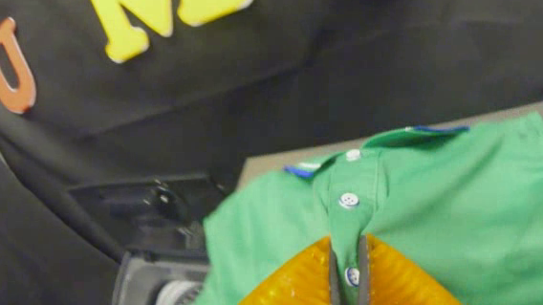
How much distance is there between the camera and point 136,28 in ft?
1.93

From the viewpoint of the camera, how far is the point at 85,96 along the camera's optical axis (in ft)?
2.41

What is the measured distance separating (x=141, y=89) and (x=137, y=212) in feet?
1.18

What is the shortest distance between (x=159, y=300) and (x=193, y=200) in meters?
0.39

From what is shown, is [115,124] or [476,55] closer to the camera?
[476,55]

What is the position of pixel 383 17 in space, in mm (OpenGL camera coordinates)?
(209, 305, -533)

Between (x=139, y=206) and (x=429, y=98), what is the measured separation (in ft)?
2.08

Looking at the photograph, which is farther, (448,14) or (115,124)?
(115,124)

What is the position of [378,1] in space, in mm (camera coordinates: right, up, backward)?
(191, 334, -511)

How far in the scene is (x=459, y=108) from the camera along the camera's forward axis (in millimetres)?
601

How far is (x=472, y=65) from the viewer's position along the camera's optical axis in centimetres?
52.5

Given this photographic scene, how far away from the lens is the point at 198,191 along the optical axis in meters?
0.44

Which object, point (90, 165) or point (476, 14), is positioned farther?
point (90, 165)

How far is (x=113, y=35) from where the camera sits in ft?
1.97

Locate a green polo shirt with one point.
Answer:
(478, 218)

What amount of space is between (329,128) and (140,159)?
21.80 inches

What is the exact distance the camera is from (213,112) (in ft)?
2.44

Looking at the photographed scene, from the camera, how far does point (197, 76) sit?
0.68 metres
